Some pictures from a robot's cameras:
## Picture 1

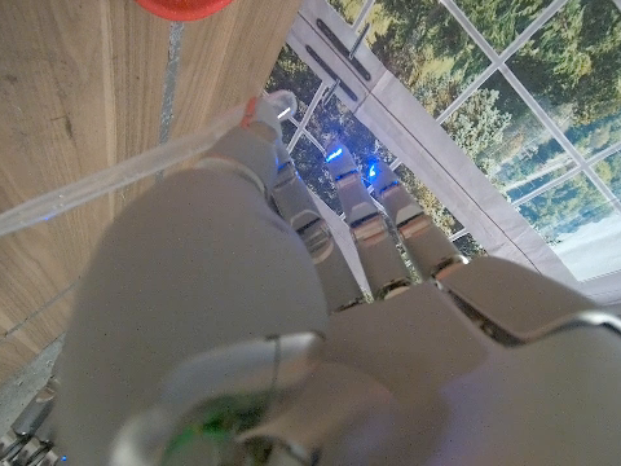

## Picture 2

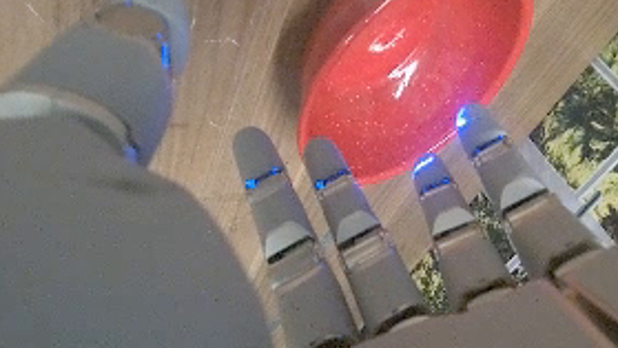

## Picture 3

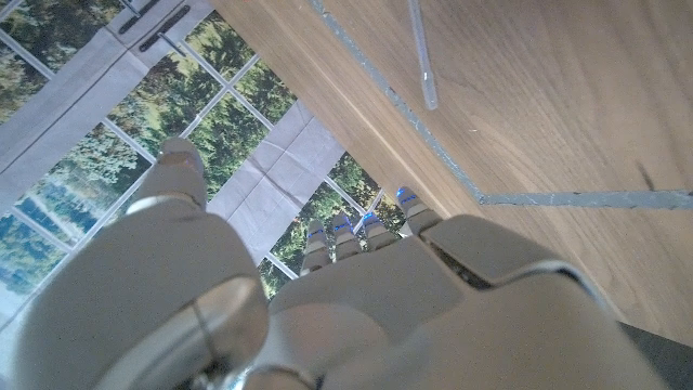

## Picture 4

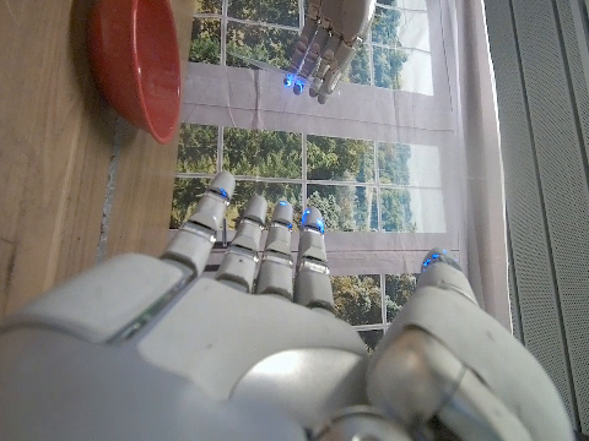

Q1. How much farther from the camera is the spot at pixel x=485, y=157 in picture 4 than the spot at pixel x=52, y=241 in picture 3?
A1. 32cm.

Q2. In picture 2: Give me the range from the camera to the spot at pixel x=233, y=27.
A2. 27cm.

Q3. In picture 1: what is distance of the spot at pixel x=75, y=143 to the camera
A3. 33cm.

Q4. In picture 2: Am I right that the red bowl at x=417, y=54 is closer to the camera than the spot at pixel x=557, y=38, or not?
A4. Yes.

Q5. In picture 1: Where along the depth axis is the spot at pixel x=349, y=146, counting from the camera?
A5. 60cm.

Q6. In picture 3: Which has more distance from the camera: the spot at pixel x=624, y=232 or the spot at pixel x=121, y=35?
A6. The spot at pixel x=121, y=35.

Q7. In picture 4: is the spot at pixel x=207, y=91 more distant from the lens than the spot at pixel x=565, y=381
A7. No.

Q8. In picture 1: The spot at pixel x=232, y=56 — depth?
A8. 44cm.

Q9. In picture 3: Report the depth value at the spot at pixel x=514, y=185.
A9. 27cm.

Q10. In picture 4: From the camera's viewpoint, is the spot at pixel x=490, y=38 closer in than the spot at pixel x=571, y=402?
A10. No.

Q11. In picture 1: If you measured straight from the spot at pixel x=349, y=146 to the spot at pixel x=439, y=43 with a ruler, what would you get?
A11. 23cm.

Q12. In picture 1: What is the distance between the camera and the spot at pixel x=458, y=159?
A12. 50cm.

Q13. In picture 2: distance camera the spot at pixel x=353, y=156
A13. 34cm.

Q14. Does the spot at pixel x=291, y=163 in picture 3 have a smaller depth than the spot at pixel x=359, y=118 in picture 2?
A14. No.

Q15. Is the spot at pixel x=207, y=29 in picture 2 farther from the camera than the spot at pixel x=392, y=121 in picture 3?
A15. No.

